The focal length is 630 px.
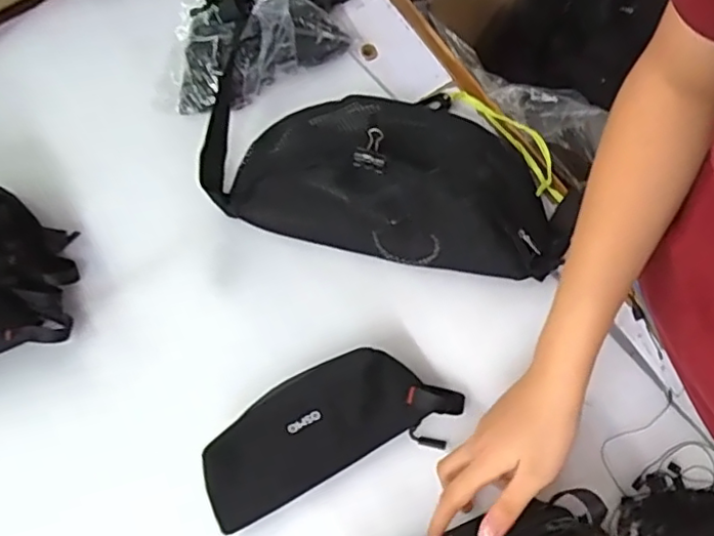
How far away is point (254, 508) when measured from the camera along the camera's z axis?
1.659ft

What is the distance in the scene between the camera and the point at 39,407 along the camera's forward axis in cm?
57.3

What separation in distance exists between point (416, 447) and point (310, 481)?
3.51 inches

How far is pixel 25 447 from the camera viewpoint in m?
0.576

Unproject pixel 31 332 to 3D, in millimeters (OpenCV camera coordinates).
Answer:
(-272, 56, 579)

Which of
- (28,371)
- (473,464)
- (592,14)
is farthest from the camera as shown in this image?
(592,14)

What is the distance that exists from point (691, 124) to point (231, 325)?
406 millimetres

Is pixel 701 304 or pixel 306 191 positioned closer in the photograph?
pixel 701 304

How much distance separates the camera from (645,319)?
1.731 ft

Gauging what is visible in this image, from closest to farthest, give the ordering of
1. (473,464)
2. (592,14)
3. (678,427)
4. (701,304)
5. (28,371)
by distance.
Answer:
(701,304) → (473,464) → (678,427) → (28,371) → (592,14)

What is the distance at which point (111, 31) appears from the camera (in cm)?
71.8

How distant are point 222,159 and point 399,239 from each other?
190mm

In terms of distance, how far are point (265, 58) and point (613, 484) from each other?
489 millimetres

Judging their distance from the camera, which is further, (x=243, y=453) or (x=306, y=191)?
(x=306, y=191)

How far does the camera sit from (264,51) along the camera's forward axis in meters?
0.599

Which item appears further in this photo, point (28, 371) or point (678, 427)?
point (28, 371)

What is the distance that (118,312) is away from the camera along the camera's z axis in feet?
1.955

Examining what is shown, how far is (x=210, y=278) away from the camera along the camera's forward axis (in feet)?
1.981

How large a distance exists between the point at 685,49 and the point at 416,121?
0.276 metres

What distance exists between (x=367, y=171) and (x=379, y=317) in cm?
12.7

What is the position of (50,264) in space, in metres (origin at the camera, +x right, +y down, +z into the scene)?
(-0.268, -0.002, 0.605)

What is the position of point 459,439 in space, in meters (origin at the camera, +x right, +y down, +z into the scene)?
(0.088, 0.145, 0.518)

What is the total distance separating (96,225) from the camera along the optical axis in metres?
0.631
